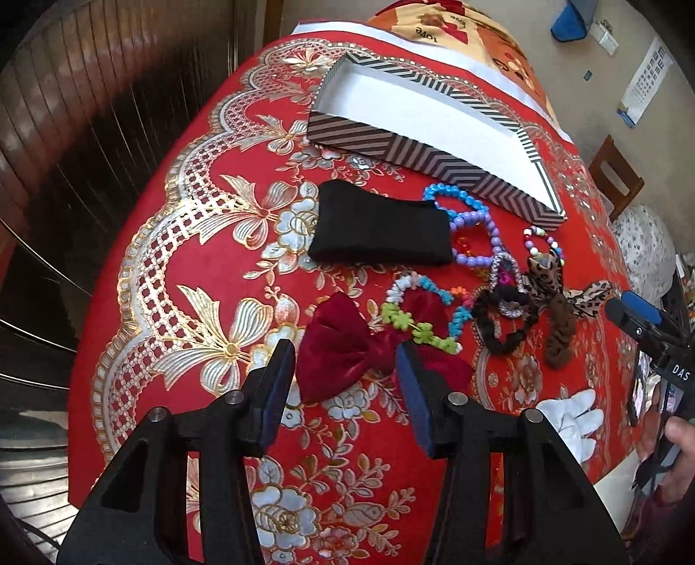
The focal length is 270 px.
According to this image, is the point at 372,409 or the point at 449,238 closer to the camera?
the point at 372,409

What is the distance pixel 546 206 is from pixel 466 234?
13.1 centimetres

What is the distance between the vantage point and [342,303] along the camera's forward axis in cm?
15.0

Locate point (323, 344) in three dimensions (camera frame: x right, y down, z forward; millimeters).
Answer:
(-12, 34, 150)

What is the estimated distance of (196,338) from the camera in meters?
0.148

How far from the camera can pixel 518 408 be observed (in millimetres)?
173

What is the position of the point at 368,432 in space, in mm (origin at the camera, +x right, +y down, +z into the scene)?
(15, 91, 148)

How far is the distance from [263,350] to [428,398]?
108mm

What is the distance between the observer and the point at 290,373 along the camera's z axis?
0.356 ft

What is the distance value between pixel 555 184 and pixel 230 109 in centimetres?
53.2

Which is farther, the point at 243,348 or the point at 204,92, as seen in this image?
the point at 204,92

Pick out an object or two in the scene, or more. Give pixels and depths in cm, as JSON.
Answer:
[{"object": "dark red velvet bow", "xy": [343, 348], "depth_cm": 15.0}, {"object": "black pouch", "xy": [378, 230], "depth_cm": 17.4}, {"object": "table", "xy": [183, 270], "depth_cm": 16.2}]

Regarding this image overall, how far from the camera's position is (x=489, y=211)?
0.831 feet

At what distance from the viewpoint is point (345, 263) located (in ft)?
0.623

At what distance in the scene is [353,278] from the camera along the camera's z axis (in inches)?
7.35

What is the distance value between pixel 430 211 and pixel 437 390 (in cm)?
14.8

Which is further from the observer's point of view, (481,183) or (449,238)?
(481,183)

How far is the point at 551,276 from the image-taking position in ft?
0.615
